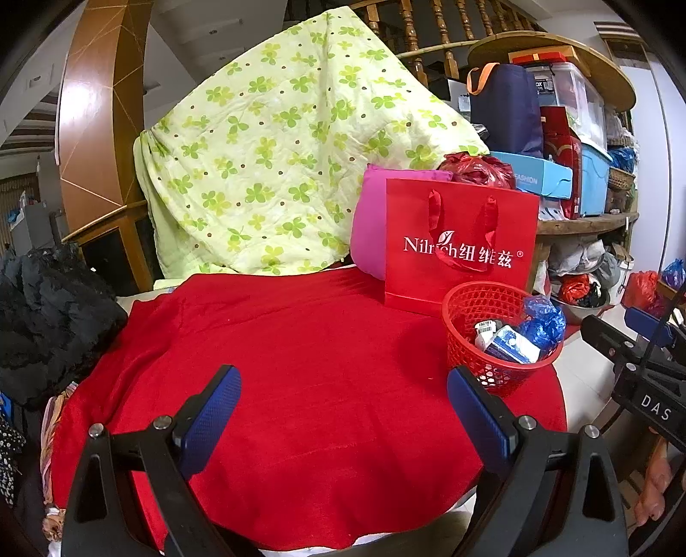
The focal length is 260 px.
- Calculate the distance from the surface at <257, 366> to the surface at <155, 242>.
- 918mm
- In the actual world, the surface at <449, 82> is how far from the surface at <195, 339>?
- 1773mm
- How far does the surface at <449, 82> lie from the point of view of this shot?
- 1066mm
